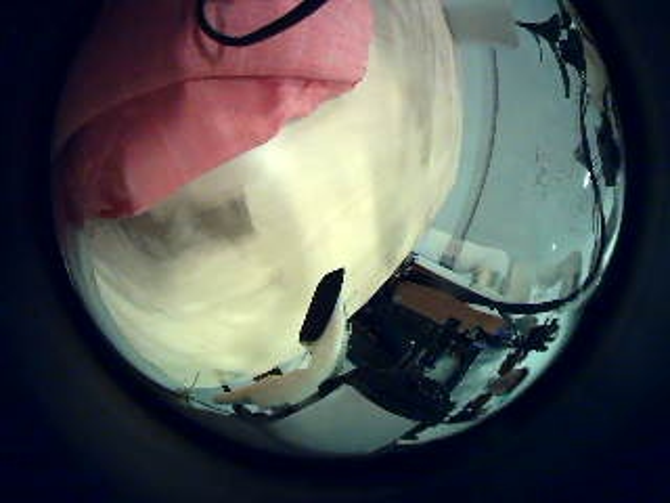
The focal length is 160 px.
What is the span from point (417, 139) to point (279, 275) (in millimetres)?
229

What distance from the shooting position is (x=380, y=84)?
13.1 cm

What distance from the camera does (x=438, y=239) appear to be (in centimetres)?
37.5

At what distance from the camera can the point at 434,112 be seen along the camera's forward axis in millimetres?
241

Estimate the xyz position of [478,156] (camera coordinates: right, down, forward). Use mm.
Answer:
(916, -89, 806)

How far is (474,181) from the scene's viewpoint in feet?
2.878

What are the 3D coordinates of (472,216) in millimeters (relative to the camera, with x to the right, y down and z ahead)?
(1046, 366, 959)

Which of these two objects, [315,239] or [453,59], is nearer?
[315,239]

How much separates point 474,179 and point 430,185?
93.2cm

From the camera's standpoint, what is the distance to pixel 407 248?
12.52 inches

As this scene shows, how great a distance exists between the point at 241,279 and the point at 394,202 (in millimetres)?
189

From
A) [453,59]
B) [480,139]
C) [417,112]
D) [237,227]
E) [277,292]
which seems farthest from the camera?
[480,139]

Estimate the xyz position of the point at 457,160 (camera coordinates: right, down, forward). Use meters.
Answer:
(0.481, -0.038, 0.538)

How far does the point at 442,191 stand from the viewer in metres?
0.437

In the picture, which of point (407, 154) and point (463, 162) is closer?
point (407, 154)

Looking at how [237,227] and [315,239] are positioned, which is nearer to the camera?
[237,227]

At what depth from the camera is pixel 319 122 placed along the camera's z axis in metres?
0.100

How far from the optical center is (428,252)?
14.98 inches

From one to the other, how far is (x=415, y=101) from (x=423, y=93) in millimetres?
36

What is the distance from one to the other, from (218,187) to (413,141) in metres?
0.216

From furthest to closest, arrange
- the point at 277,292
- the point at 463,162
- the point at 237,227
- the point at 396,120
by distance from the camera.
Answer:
the point at 463,162 → the point at 396,120 → the point at 277,292 → the point at 237,227

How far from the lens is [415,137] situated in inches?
8.01

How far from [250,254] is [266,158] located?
0.064 meters
